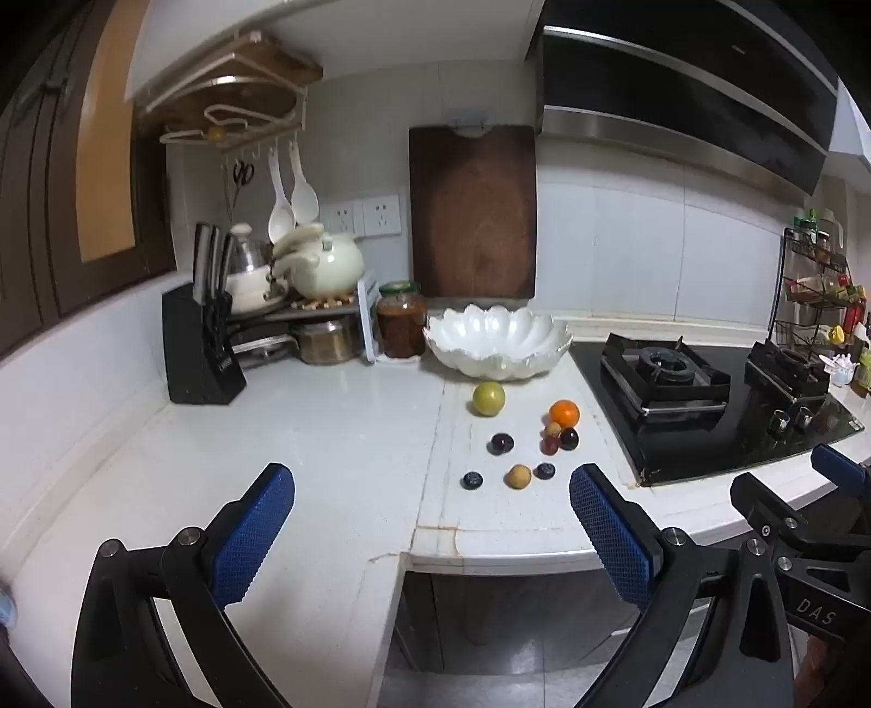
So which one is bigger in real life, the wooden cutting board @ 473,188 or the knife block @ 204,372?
wooden cutting board
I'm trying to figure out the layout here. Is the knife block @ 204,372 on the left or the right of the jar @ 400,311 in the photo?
left
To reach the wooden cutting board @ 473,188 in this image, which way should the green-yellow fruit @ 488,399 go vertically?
up
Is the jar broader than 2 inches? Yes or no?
yes
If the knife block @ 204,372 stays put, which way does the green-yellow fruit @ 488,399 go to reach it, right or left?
left
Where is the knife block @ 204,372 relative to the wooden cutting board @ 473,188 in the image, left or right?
left
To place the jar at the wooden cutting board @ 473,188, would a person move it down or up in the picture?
up
